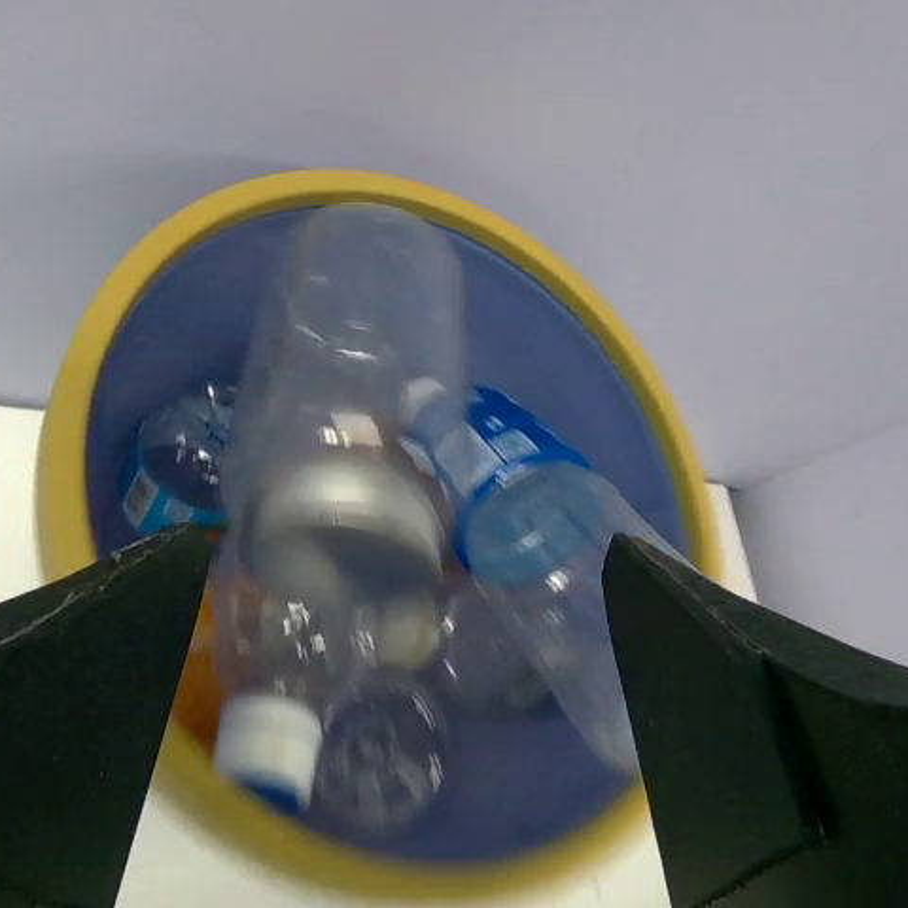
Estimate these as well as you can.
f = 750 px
**Question:** What's the sideways correction so the jaws line up with the bottle at pixel (173, 473) (metres)?
**Answer:** 0.104 to the left

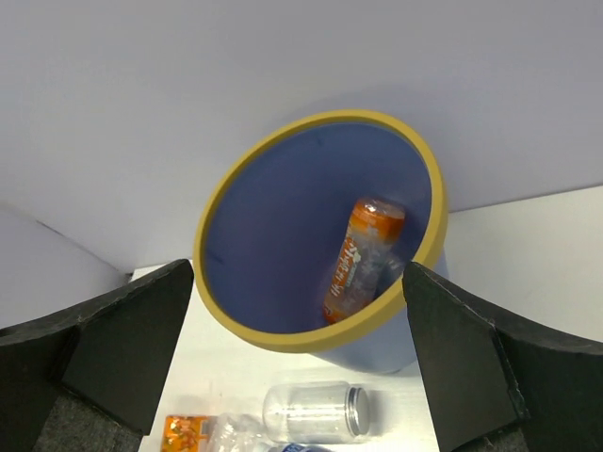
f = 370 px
**Question:** What's the sideways correction so the jaws line up with the bottle at pixel (375, 223) (metres)?
**Answer:** 0.080 to the right

